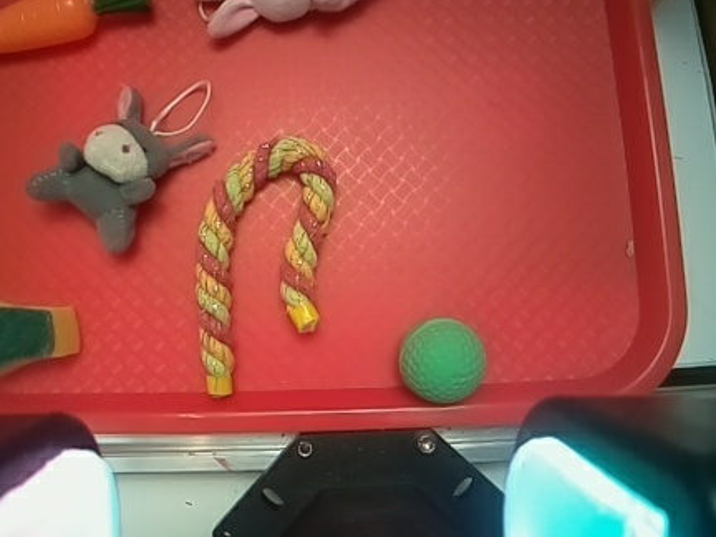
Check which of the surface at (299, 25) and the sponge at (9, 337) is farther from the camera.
Probably the surface at (299, 25).
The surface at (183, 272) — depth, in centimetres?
Estimated at 28.2 centimetres.
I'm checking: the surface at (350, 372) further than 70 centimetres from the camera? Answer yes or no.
no
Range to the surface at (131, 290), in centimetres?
I'd say 27.9 centimetres.
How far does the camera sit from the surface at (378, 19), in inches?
I'd say 11.8 inches.
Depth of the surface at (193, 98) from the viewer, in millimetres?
289 millimetres or so.
